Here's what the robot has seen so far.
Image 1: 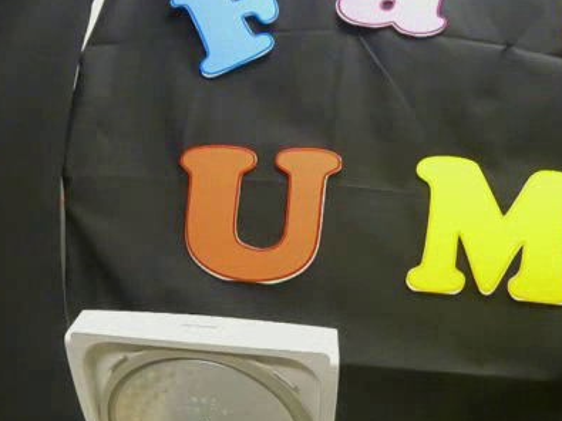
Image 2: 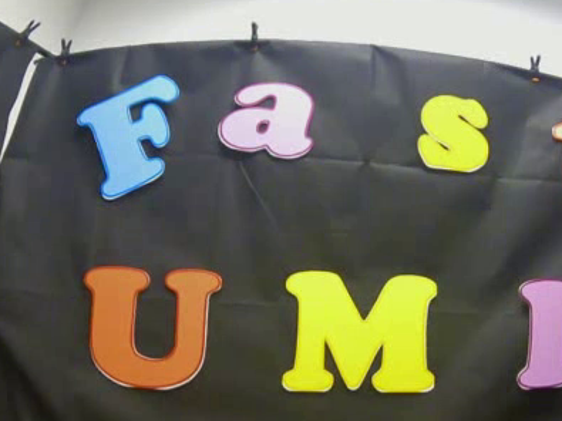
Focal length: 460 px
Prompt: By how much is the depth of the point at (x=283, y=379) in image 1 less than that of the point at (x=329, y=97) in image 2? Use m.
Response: 0.780

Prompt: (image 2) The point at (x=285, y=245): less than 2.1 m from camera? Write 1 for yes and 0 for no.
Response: 1

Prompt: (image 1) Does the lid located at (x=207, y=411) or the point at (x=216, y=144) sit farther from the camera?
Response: point at (x=216, y=144)

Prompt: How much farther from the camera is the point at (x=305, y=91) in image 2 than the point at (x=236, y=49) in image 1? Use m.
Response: 0.213

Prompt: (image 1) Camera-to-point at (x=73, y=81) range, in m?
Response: 0.894

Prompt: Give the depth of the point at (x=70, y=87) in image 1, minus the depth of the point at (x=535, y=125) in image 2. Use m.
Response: -0.155

